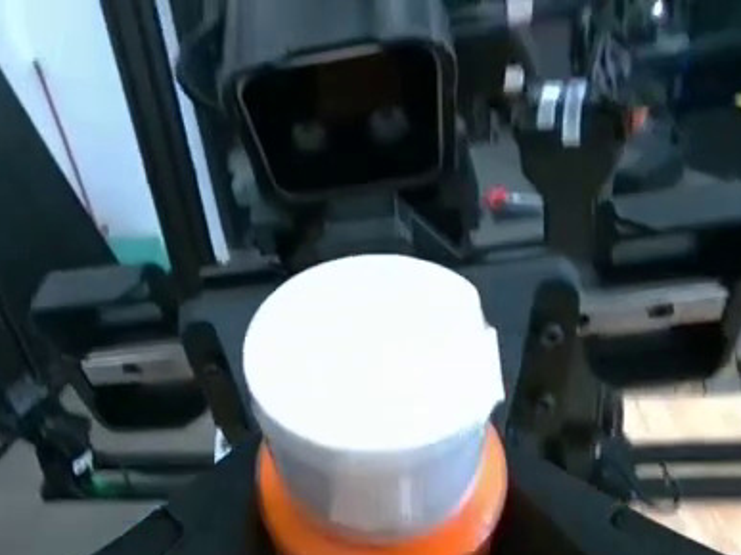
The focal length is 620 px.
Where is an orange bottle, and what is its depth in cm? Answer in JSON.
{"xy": [372, 372], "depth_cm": 6.5}
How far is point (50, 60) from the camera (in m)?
3.146
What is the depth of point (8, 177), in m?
2.739
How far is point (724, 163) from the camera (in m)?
3.008
